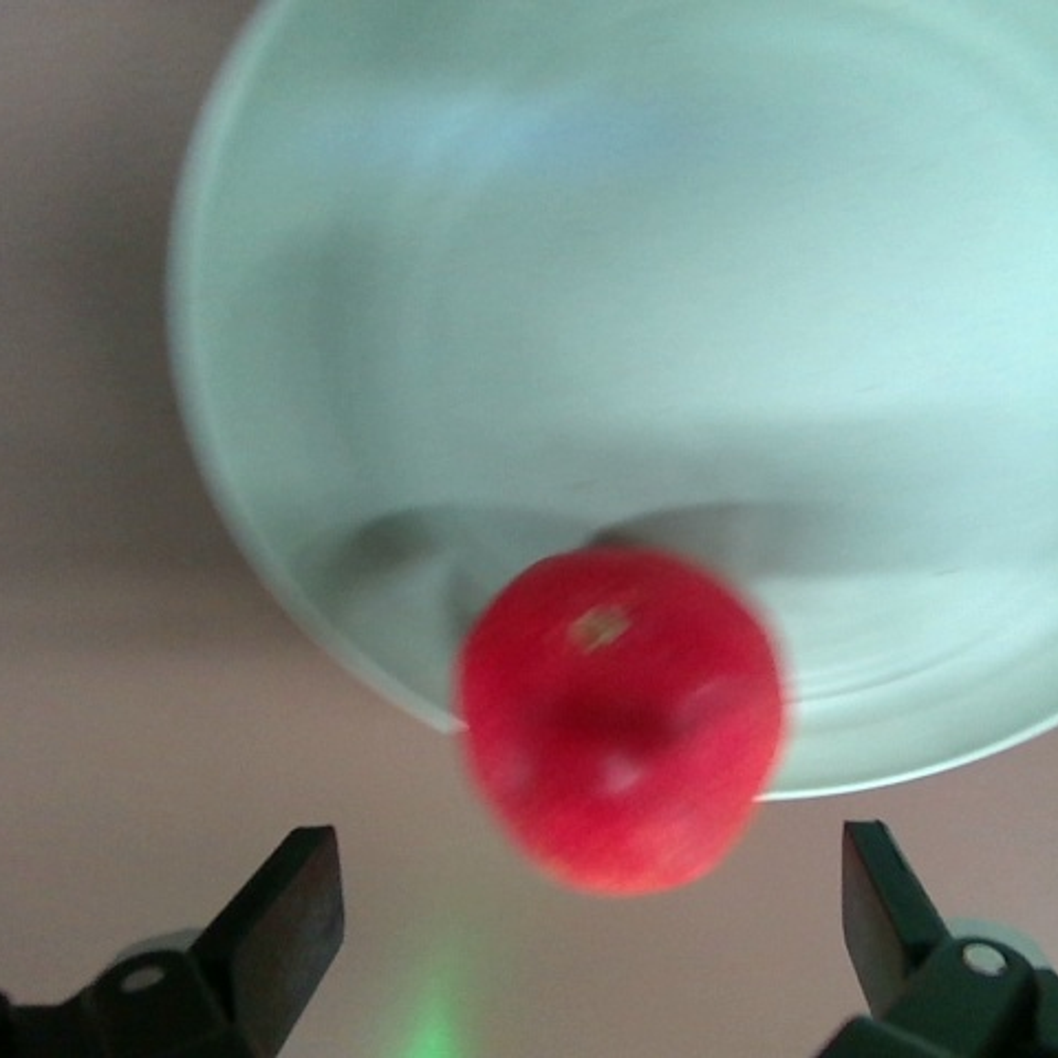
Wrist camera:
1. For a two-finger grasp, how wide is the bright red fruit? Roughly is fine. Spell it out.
Seven centimetres
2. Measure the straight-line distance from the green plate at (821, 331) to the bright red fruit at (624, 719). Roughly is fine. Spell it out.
Nine centimetres
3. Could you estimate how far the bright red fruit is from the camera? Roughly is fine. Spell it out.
Seventeen centimetres
